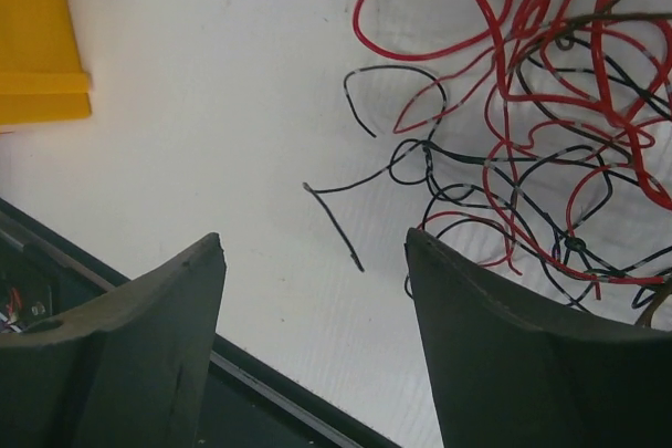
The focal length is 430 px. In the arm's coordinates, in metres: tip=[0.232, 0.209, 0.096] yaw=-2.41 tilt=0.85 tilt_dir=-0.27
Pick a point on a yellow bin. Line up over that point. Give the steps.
Yellow bin: pixel (24, 76)
Where the gripper would land: (401, 195)
Error right in the picture: about -0.248 m
Error up in the picture: about 0.064 m
Picture right, in the arm's axes = (cos(yaw), sin(yaw)) = (cos(-2.41), sin(-2.41)) = (-0.744, -0.668)
Picture up, in the arm's axes = (-sin(yaw), cos(yaw)) = (0.668, -0.744)
Move = error right * picture right + error up * picture up = -0.248 * (-0.744, -0.668) + 0.064 * (0.668, -0.744) = (0.227, 0.118) m
Goal = tip + move = (0.232, 0.209) + (0.227, 0.118) = (0.459, 0.327) m
Distance to move = sqrt(0.227^2 + 0.118^2) = 0.256 m
Lined up already (within 0.02 m)? 0.256 >= 0.02, so no
